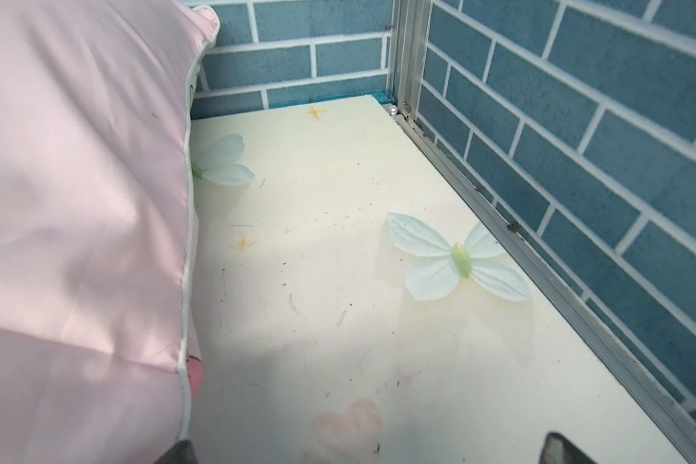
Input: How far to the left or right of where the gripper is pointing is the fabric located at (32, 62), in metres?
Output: Probably 0.130 m to the left.
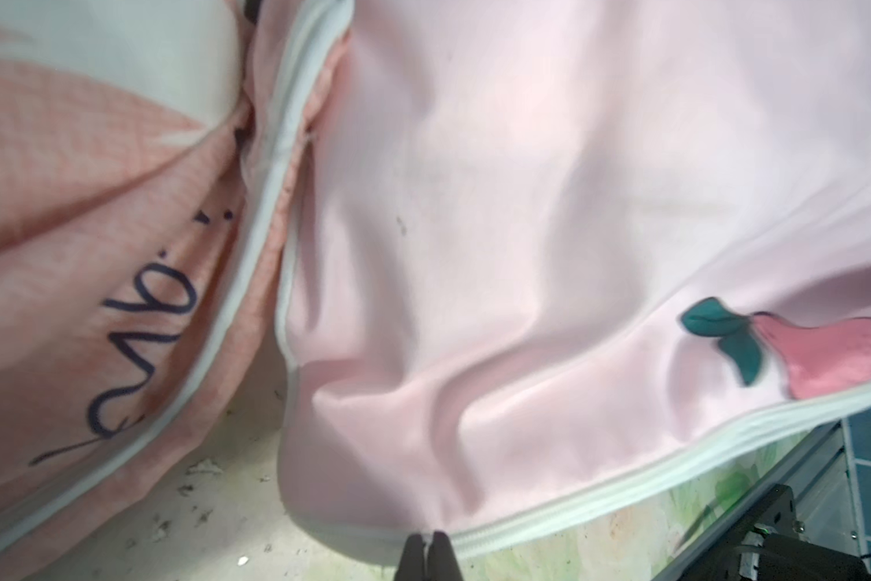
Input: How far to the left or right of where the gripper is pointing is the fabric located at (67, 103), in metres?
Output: Probably 0.065 m to the left.
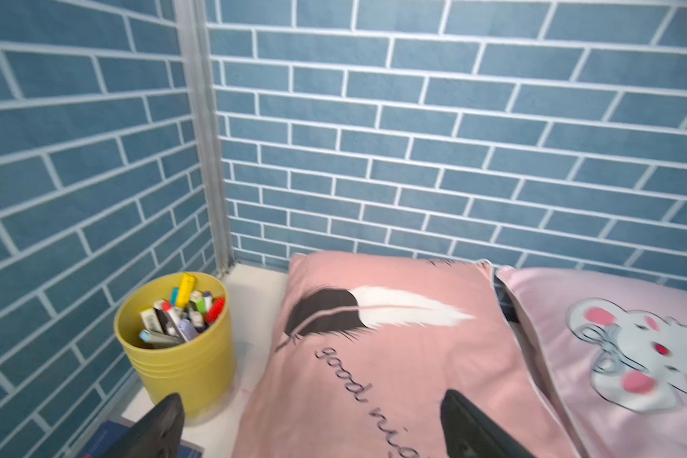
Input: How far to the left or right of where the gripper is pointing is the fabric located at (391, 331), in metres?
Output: Probably 0.098 m to the right.
